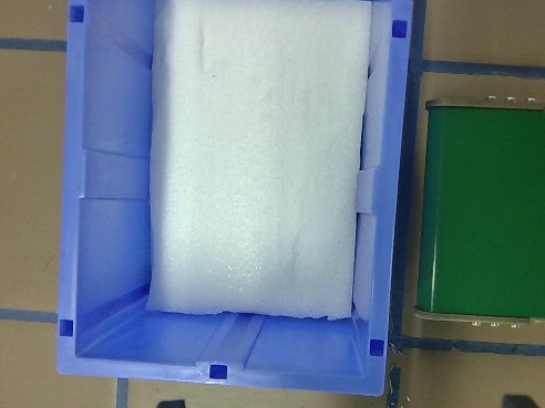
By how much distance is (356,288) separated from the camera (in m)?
0.385

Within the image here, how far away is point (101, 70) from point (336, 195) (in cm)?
19.0

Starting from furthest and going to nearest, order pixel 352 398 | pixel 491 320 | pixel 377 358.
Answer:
pixel 352 398
pixel 491 320
pixel 377 358

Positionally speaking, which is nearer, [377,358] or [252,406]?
[377,358]

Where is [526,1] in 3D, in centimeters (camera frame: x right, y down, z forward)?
(21.1, -16.8, 42.3)

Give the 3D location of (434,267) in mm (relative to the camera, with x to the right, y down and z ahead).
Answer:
(116, 45, 360)

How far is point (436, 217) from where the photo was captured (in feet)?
1.184

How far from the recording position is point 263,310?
1.345 feet

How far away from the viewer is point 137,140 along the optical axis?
1.302ft

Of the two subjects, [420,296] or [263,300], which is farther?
[263,300]

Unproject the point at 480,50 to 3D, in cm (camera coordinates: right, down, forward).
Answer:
(17.4, -12.9, 42.7)

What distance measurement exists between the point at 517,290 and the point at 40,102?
1.364ft

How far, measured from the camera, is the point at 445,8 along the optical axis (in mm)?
428

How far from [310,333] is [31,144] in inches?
11.44

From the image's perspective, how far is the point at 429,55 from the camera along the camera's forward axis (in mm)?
430

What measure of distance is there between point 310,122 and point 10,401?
36.4 centimetres

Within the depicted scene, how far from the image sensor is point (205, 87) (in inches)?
16.28

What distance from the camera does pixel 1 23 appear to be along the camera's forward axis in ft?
1.510

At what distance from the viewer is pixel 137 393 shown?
455 mm

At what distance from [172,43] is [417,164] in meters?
0.222

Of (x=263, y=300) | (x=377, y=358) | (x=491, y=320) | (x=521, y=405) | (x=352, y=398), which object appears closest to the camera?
(x=521, y=405)

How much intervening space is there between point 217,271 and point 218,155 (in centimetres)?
9.3

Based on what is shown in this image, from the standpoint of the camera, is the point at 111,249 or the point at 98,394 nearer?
the point at 111,249
